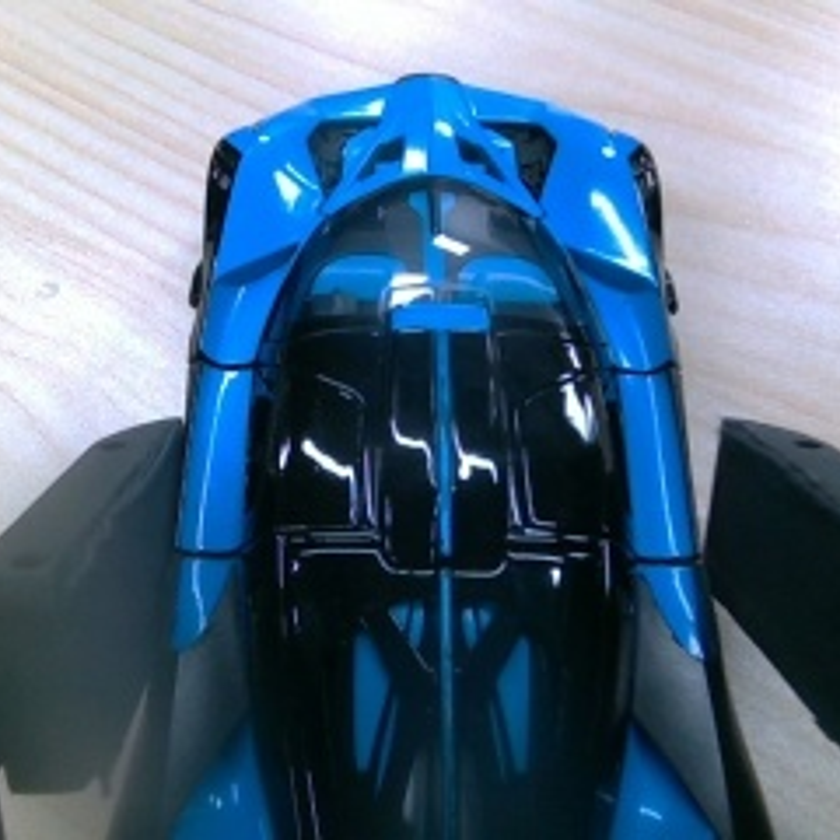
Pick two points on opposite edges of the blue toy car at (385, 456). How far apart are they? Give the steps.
Real size ≈ 5.3 cm
Edge pixels: (187, 456), (684, 456)
Apparent size = 684 − 187 = 497 px
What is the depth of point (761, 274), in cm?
13.2
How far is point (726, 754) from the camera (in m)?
0.070
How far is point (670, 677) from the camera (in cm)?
7.2
